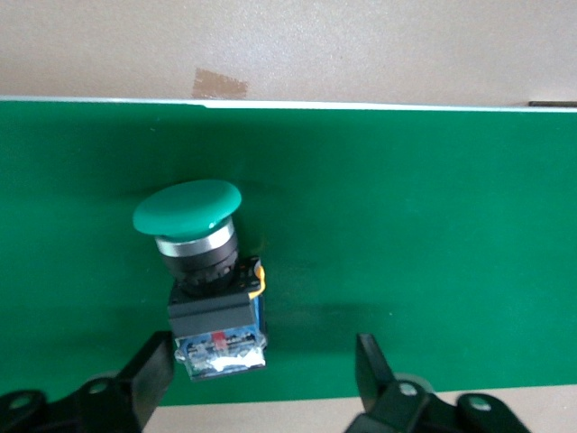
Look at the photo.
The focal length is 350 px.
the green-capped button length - 40mm.
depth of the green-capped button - 126mm.
